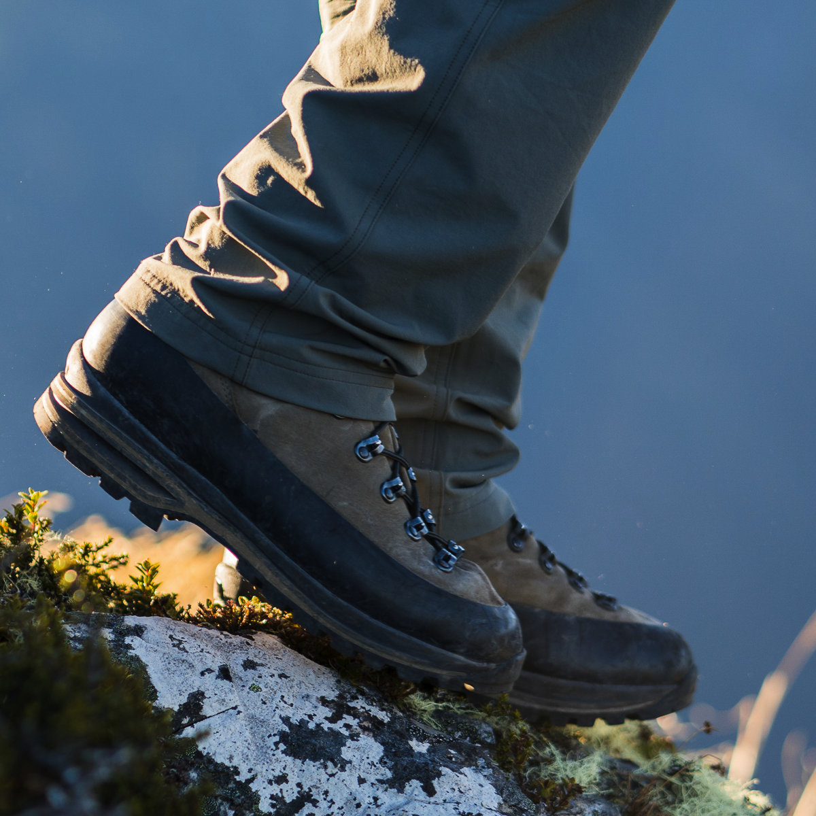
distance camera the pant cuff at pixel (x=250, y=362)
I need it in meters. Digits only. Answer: 0.586
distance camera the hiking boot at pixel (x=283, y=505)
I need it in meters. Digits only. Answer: 0.595
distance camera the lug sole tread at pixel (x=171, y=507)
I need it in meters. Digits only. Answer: 0.602
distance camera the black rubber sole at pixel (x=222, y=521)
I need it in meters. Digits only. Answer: 0.601
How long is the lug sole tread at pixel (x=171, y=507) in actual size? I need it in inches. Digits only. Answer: 11.7
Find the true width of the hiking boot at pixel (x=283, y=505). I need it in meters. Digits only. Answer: 0.096
